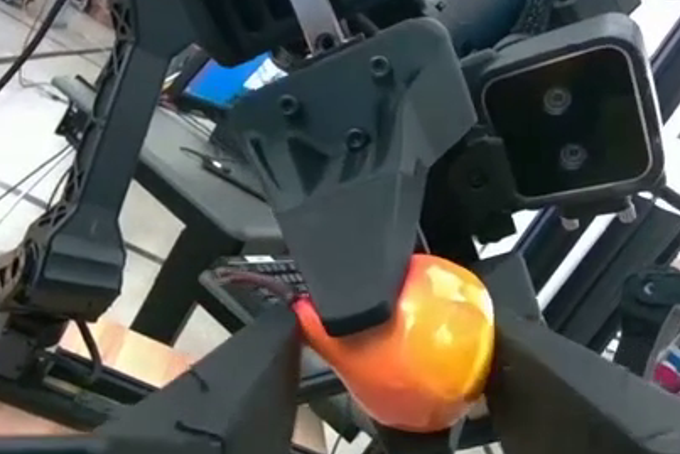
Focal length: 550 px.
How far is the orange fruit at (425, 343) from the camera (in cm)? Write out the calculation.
Physical span ~ 2.9 cm
Edges: (338, 376), (493, 318)
Span in the image = sqrt((493 - 338)**2 + (376 - 318)**2) = 165 px
Distance from the camera = focal length * physical span / span in the image = 550 * 2.9 / 165 = 9.7 cm
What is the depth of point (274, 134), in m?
0.139
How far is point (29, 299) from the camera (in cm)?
43.4
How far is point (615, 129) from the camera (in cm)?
16.3
